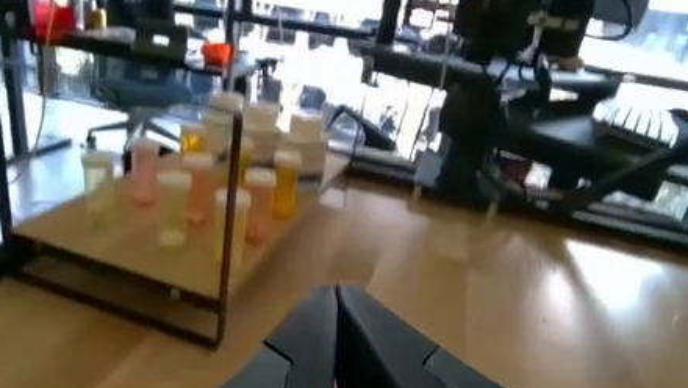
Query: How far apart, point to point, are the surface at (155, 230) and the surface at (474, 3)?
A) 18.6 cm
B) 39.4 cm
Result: B
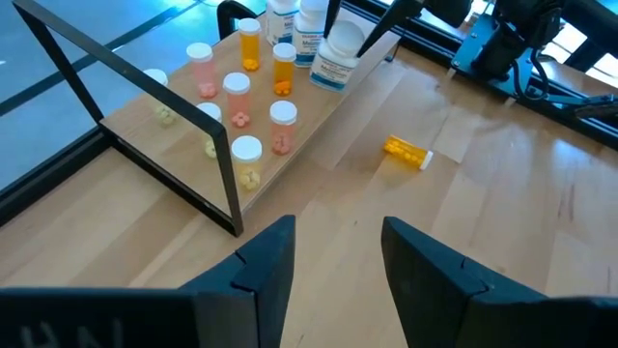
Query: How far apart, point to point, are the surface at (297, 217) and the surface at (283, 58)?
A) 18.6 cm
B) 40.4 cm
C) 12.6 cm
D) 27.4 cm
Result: A
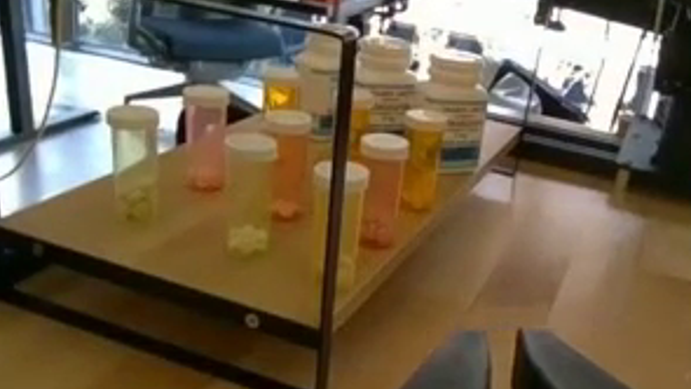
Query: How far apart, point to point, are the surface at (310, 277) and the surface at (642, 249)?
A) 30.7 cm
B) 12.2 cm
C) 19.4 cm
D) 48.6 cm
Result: A
